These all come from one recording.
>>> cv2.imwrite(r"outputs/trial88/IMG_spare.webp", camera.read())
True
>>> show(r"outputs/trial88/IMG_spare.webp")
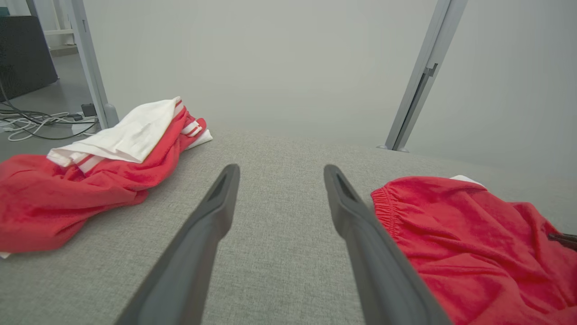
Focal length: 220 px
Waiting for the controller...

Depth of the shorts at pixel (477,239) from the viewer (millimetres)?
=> 209 millimetres, roughly.
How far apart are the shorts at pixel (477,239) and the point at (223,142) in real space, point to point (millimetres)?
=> It's about 355 millimetres.
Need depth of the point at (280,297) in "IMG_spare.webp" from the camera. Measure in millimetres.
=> Roughly 170 millimetres from the viewpoint.
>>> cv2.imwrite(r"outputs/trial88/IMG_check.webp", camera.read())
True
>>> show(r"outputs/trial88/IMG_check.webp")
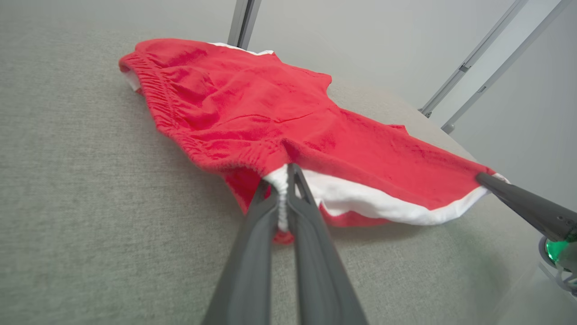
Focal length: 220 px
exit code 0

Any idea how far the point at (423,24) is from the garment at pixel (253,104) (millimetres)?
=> They're about 953 millimetres apart.
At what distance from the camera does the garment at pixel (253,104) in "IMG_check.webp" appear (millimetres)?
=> Looks like 219 millimetres.
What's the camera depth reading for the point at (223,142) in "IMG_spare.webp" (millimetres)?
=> 376 millimetres.
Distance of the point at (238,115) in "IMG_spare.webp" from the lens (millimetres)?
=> Looks like 736 millimetres.
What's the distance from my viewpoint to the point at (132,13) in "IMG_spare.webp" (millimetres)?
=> Around 611 millimetres.
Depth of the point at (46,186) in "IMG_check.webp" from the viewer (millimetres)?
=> Maybe 116 millimetres.
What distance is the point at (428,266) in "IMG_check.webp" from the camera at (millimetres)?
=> The depth is 198 millimetres.
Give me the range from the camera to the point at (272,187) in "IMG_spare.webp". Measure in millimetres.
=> I'd estimate 279 millimetres.
